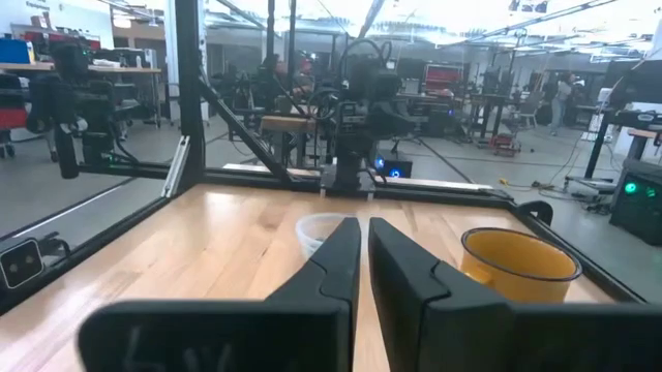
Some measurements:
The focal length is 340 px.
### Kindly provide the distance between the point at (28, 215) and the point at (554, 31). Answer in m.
6.17 metres.

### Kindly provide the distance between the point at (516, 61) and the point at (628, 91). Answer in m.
1.71 metres.

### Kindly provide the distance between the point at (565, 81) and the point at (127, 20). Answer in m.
6.11 metres.

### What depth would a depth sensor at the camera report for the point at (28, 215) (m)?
2.42 metres.

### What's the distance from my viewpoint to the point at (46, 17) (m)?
3.44 metres.

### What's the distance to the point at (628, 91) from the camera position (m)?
3.29 metres.

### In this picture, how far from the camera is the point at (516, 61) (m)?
4.75 metres.

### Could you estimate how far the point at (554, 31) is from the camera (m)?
4.59 metres.

